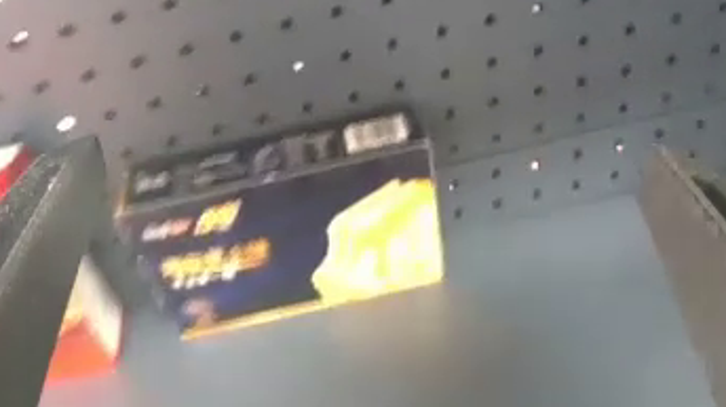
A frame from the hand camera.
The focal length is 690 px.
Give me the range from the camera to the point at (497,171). Roughly 42.5 centimeters.
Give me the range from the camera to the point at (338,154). Roughly 35.6 centimeters.
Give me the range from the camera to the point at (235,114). Roughly 36.8 centimeters.
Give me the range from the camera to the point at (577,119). Roughly 41.1 centimeters.
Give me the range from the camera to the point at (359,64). Roughly 36.2 centimeters.
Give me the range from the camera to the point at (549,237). Roughly 43.3 centimeters.
